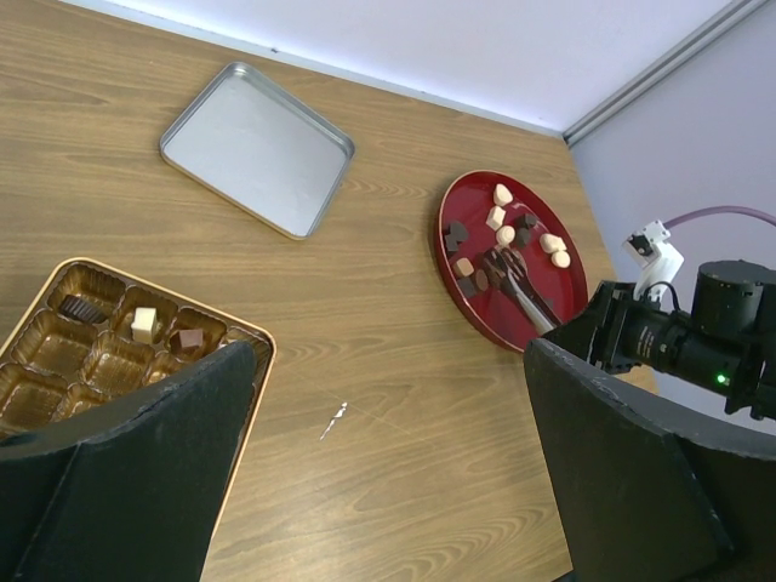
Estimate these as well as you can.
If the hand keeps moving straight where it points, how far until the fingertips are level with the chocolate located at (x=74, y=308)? 5.9 inches
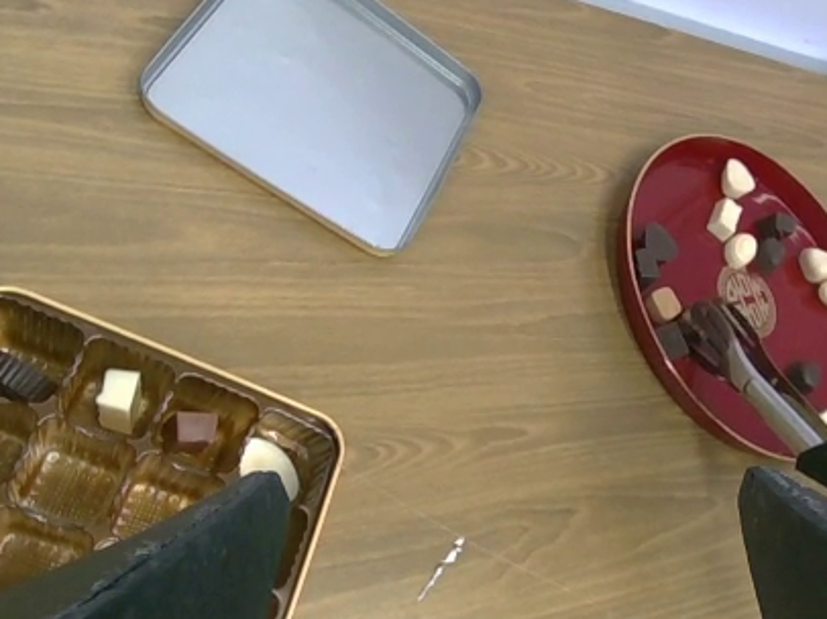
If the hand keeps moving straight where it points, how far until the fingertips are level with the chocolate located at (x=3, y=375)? 6.2 inches
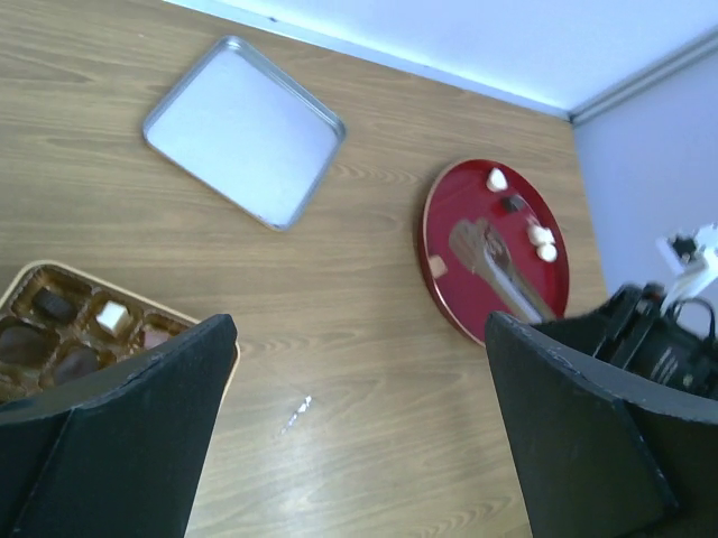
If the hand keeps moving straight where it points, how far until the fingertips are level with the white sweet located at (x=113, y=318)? 4.8 inches
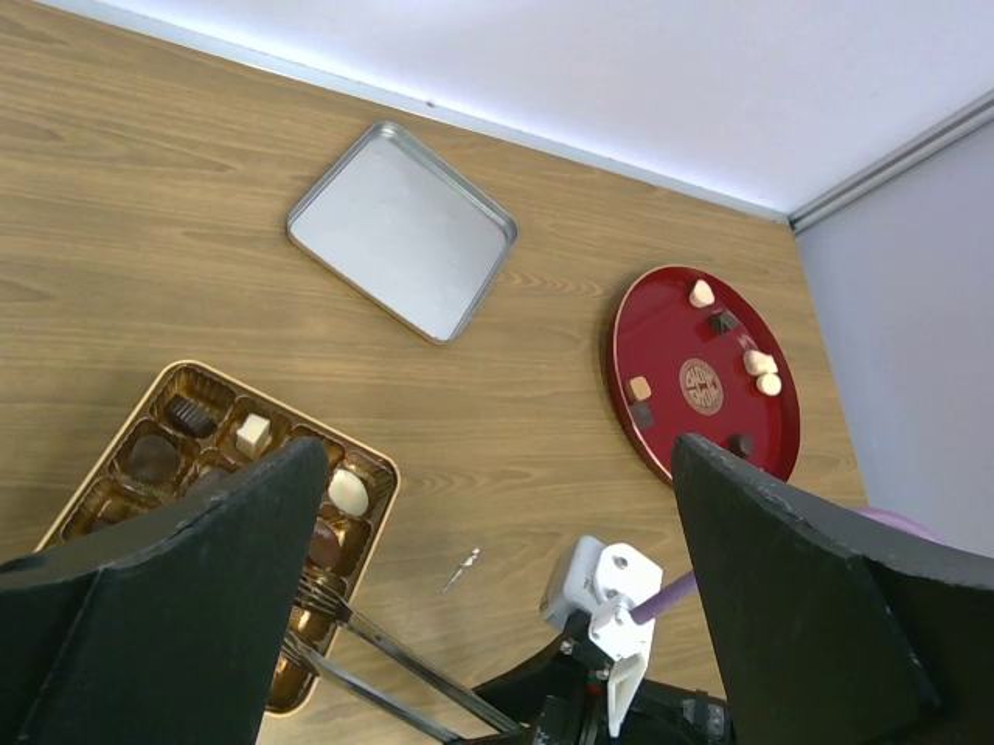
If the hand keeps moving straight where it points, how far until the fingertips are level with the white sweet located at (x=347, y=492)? 5.7 inches
